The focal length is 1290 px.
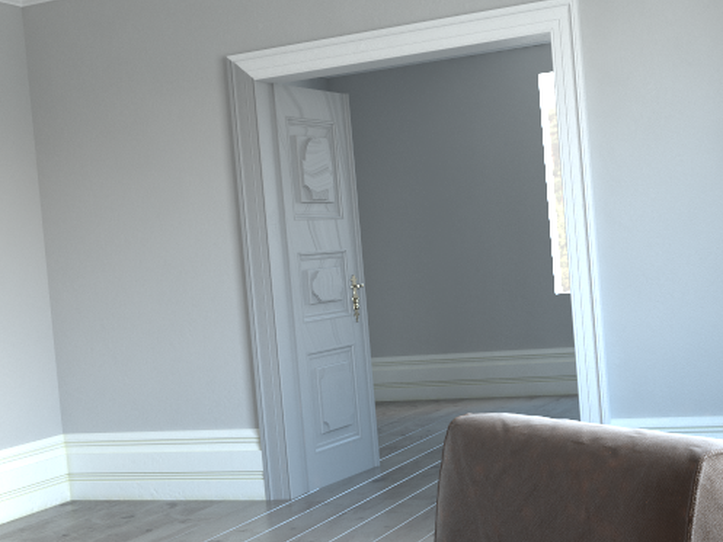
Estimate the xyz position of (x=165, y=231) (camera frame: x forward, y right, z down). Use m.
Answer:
(6.56, -1.00, -0.20)

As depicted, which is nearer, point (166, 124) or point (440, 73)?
point (166, 124)

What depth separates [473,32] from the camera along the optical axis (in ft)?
19.3

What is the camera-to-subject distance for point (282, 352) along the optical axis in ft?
20.9

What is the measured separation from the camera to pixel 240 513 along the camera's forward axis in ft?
19.8

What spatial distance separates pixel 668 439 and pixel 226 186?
4.44 metres

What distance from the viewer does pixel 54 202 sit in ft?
22.3

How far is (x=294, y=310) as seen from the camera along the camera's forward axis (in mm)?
6484

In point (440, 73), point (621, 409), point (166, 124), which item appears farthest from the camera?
point (440, 73)

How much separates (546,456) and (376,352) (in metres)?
8.11

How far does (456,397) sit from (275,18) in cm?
466

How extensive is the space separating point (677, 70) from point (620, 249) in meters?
0.79

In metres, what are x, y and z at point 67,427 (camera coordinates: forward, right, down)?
(6.84, -1.58, 0.85)

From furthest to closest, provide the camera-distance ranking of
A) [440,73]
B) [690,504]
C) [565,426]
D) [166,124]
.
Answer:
[440,73]
[166,124]
[565,426]
[690,504]

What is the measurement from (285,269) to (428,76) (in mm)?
4163

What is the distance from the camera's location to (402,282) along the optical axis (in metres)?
10.4

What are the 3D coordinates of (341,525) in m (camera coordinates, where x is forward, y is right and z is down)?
(5.60, -0.09, 1.11)

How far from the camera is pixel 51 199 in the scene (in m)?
6.81

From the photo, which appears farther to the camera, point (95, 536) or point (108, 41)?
point (108, 41)

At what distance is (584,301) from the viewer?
5.74m

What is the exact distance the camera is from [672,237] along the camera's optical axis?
221 inches

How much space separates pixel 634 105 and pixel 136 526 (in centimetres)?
293
